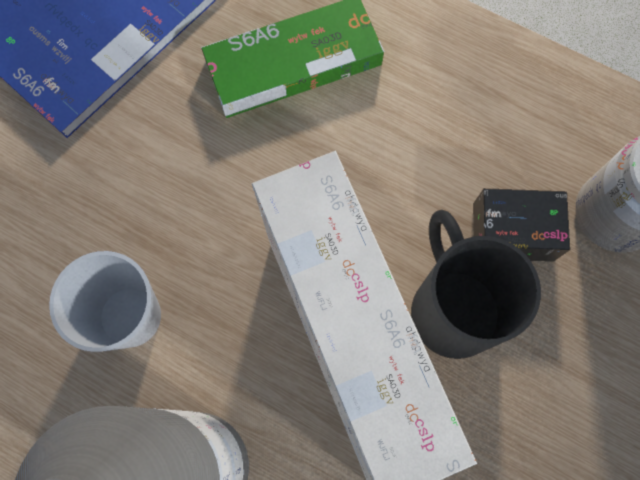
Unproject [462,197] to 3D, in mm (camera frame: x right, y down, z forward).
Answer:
(127, -38, 601)

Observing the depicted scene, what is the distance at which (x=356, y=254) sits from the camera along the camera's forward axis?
42.5cm

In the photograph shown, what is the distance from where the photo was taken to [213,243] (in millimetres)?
592

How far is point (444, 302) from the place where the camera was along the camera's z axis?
1.879ft

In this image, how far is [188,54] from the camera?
2.102 feet

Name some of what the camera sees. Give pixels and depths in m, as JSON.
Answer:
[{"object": "cup", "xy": [104, 303], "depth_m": 0.573}, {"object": "mug", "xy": [473, 292], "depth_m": 0.575}]

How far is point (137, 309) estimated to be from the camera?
573mm

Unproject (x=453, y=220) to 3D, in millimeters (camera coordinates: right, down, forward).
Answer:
(98, -14, 494)

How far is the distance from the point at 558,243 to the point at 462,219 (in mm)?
86

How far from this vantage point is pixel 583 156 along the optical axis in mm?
611

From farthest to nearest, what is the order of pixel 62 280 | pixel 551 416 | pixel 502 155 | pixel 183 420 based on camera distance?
1. pixel 502 155
2. pixel 551 416
3. pixel 62 280
4. pixel 183 420

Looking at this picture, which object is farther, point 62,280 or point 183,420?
point 62,280

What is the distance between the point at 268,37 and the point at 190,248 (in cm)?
20.5

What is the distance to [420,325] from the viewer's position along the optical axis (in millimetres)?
537

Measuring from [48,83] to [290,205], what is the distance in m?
0.318

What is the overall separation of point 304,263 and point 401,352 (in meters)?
0.081

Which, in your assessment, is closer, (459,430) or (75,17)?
(459,430)

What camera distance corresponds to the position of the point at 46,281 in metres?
0.584
